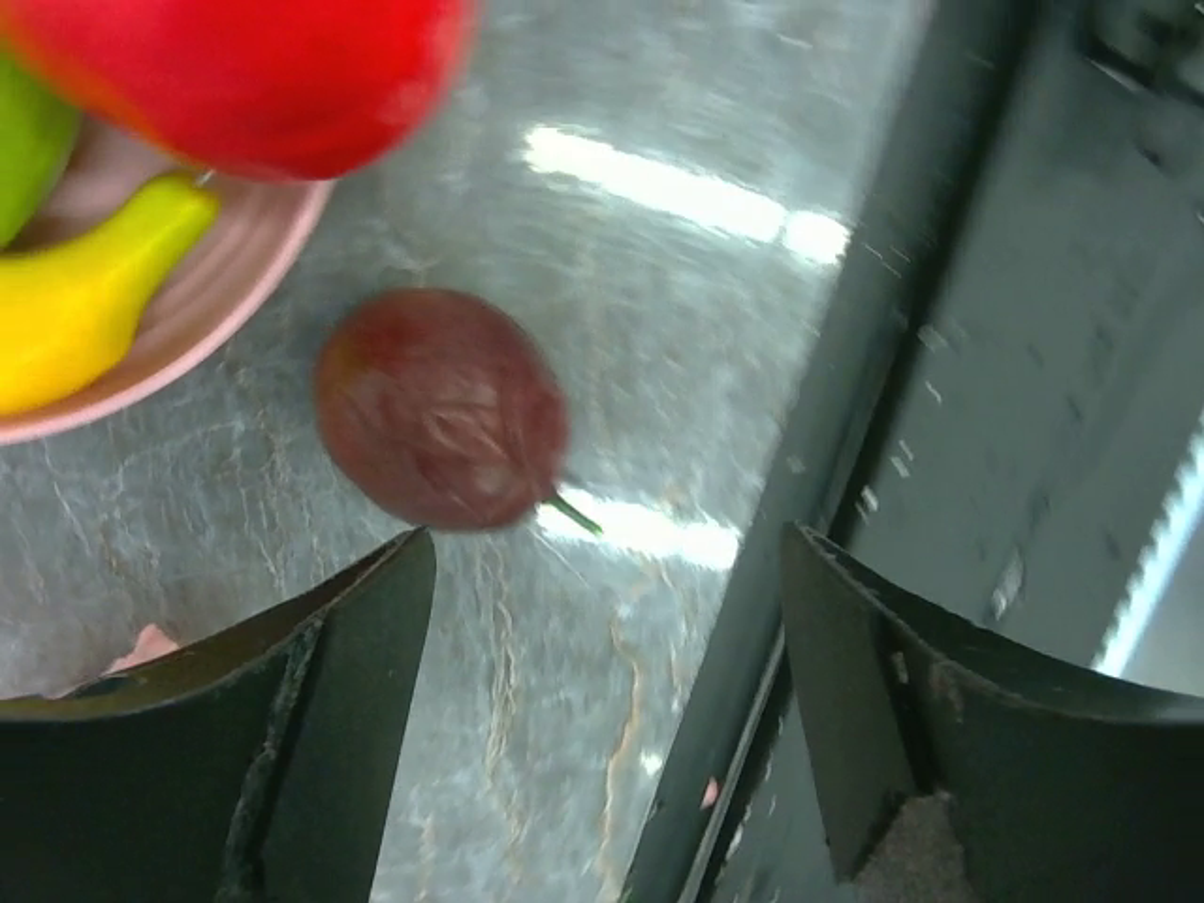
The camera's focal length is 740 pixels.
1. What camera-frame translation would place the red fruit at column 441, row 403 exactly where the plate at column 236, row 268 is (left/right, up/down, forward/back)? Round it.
Left 2 inches, then up 1 inch, then forward 1 inch
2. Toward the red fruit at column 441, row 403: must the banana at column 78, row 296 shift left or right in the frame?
Right
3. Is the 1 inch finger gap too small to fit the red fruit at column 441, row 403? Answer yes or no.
Yes
